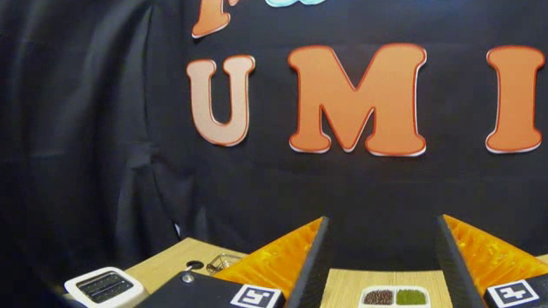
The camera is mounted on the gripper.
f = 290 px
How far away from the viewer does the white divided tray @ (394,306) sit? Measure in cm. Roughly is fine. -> The depth is 52 centimetres.
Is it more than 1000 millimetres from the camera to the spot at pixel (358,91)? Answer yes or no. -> no
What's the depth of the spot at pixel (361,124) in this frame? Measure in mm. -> About 683 millimetres from the camera.
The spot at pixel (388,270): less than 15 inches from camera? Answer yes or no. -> no
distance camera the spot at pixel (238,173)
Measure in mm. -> I'd say 973 millimetres.
